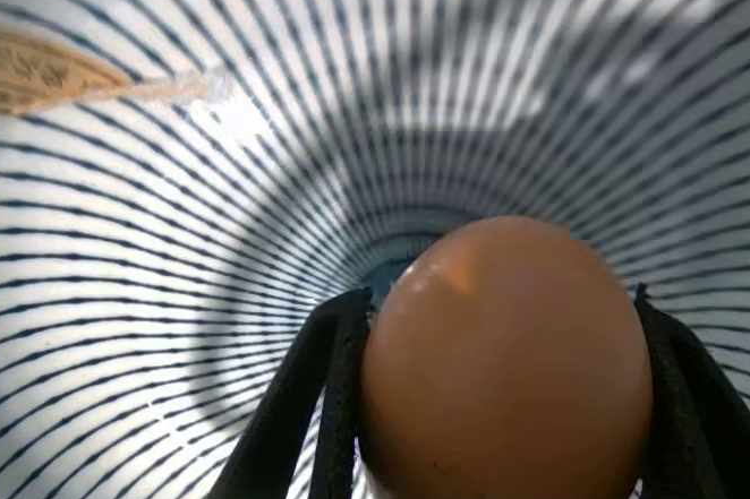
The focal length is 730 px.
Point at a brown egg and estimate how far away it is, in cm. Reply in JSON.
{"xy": [503, 403], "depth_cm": 9.7}
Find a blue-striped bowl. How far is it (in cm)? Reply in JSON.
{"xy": [153, 177], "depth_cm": 13.1}
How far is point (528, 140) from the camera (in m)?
0.136
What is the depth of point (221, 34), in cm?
12.0
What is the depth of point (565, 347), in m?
0.098
